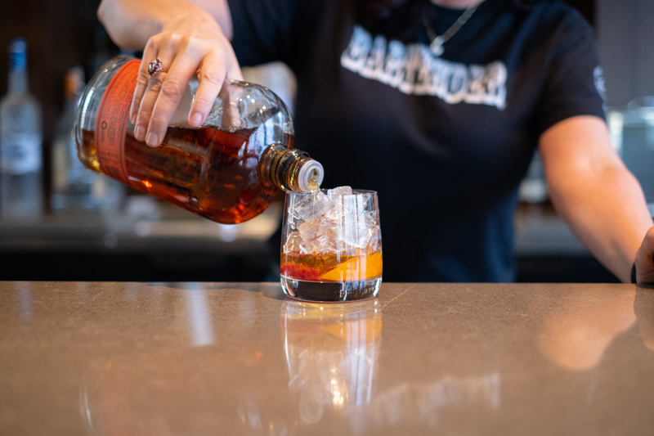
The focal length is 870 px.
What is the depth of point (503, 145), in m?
1.112
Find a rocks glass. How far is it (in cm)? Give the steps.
Position in the image: (331, 245)
Edge pixels: (327, 300), (335, 188)
Apparent size = √((335 - 327)² + (300 - 188)²) = 112 px
True size ≈ 9.6 cm
Depth = focal length × true size / apparent size = 870 × 9.6 / 112 = 74.6 cm
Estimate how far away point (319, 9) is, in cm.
112.3
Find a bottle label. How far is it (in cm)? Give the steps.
Position in the image: (116, 121)
Edge pixels: (108, 175), (127, 62)
Apparent size = √((127 - 108)² + (175 - 62)²) = 115 px
True size ≈ 10.5 cm
Depth = focal length × true size / apparent size = 870 × 10.5 / 115 = 79.4 cm
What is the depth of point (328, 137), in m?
1.117
